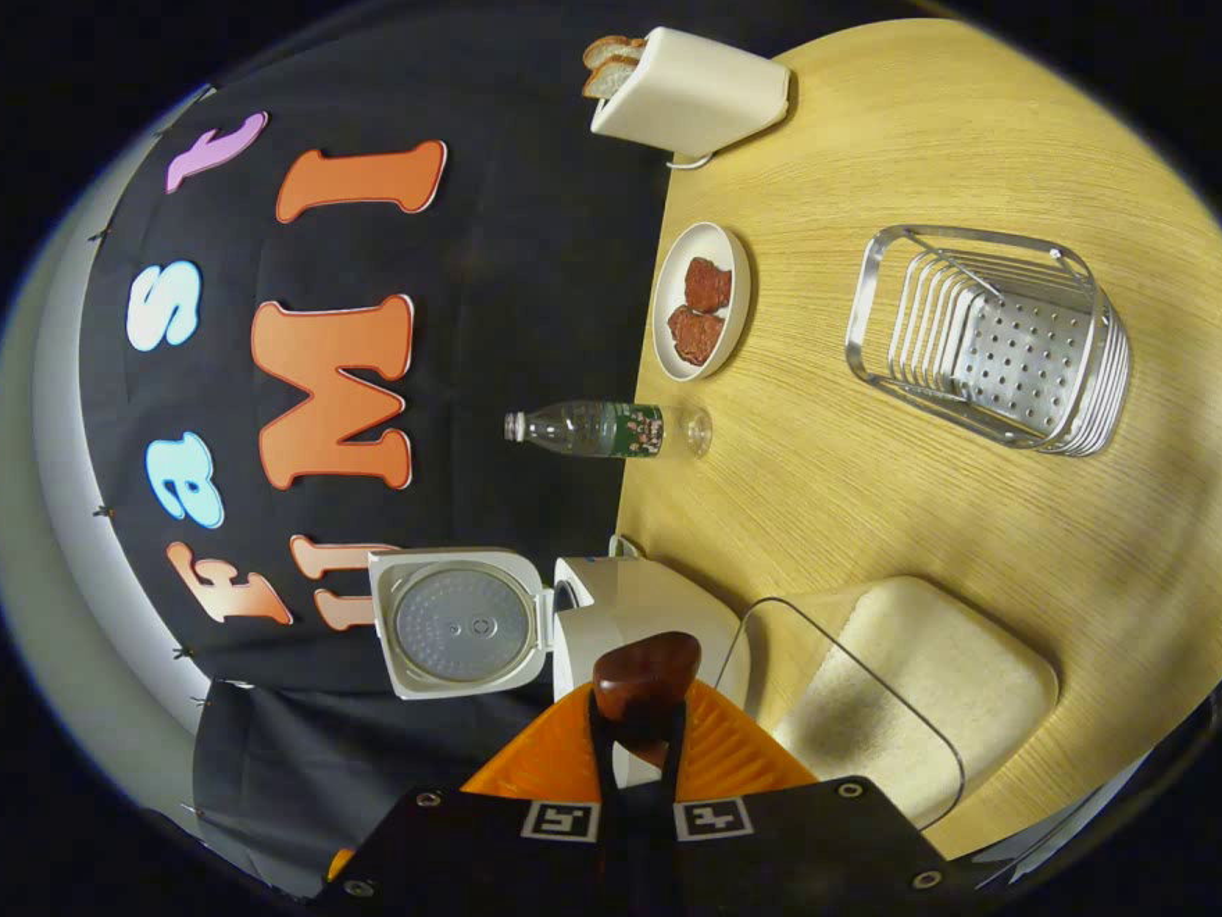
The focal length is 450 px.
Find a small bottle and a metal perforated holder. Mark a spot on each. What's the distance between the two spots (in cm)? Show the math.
Small bottle: at (588, 428), depth ≈ 43.3 cm
Metal perforated holder: at (1000, 379), depth ≈ 16.7 cm
Gap in the image plane ≈ 23.6 cm
Depth gap = 43.3 − 16.7 = 26.6 cm
Total distance = √(gap in the image plane² + depth gap²) = √(23.6² + 26.6²) = 35.6 cm
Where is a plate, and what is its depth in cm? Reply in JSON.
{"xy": [704, 241], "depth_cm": 42.7}
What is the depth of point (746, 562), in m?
0.431
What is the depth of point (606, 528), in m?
0.894
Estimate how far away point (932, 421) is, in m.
0.220
